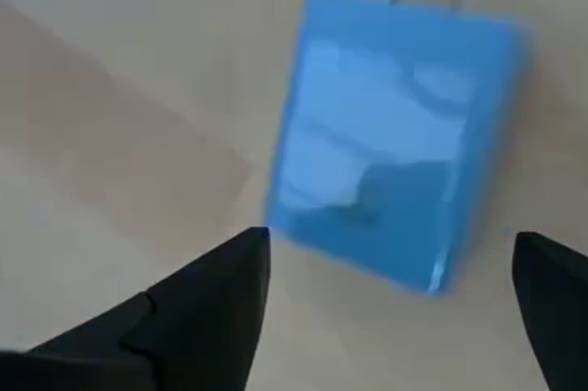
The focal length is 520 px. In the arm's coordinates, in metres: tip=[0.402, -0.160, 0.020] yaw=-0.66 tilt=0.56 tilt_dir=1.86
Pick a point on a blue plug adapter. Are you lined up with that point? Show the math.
Blue plug adapter: pixel (393, 134)
Spot straight below the gripper: (389, 252)
Offset right in the image ≈ 0.002 m
Offset up in the image ≈ 0.025 m
Image right, in the arm's axes = (cos(yaw), sin(yaw)) = (cos(-0.66), sin(-0.66)) = (0.790, -0.613)
Image up, in the arm's axes = (-sin(yaw), cos(yaw)) = (0.613, 0.790)
Move = offset right × image right + offset up × image up = 0.002 × (0.790, -0.613) + 0.025 × (0.613, 0.790) = (0.017, 0.019) m
New position = tip + move = (0.402, -0.160) + (0.017, 0.019) = (0.419, -0.141) m
Length of the move = √(0.017² + 0.019²) = 0.025 m
Lined up (within 0.02 m)? 0.025 ≥ 0.02, so no
